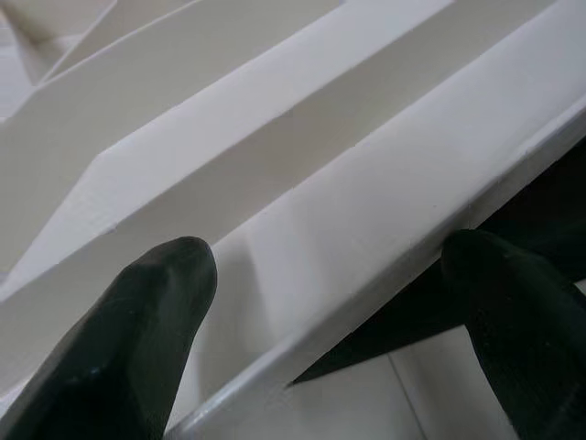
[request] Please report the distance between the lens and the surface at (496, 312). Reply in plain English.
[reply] 3.0 in, roughly.
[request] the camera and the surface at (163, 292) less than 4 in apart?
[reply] yep
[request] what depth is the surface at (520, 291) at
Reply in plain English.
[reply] That's 2.7 in.
